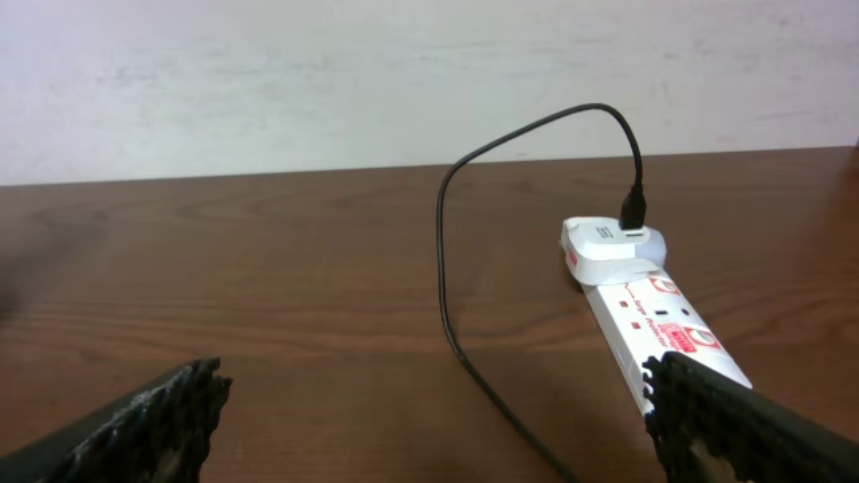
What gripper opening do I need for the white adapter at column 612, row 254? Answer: Around 5.2 cm across.
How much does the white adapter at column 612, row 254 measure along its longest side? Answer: It's 7.4 cm long.
